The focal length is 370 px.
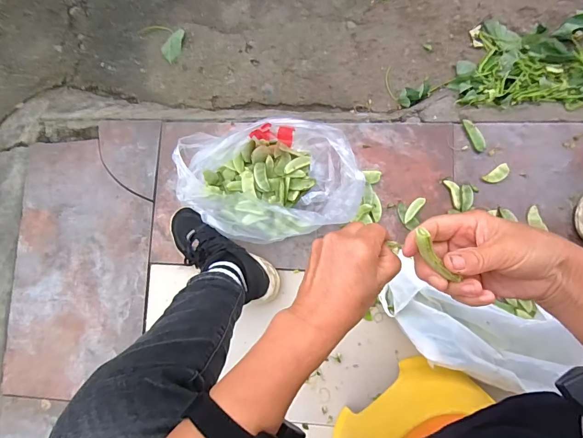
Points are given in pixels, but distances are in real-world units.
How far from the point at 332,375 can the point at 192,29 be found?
81.8 centimetres

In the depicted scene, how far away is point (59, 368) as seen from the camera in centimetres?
67.9

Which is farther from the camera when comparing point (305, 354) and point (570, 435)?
point (570, 435)

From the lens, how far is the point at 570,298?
11.98 inches

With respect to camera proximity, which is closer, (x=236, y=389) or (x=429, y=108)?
(x=236, y=389)

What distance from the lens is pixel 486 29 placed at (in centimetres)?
80.6

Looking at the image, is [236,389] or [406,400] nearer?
[236,389]

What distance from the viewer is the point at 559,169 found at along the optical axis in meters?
0.68

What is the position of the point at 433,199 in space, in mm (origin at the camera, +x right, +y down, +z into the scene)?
(272, -37, 699)

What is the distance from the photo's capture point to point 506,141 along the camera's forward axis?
696mm

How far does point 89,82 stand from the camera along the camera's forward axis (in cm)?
86.6

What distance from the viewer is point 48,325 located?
0.70m

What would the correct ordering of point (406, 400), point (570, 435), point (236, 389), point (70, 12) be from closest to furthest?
point (236, 389), point (570, 435), point (406, 400), point (70, 12)

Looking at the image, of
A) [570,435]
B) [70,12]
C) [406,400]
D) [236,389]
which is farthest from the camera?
[70,12]

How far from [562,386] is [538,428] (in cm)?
9.6

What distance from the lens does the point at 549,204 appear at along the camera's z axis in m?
0.69

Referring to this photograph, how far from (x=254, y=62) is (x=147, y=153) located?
1.079ft

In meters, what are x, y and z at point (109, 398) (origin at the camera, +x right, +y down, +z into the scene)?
(-0.144, 0.142, 0.291)

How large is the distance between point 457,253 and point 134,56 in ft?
2.85

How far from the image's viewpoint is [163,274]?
720mm

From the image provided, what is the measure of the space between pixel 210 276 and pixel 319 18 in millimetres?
656

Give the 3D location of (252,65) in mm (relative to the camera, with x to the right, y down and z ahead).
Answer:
(-92, -357, 853)

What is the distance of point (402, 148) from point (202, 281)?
0.45m
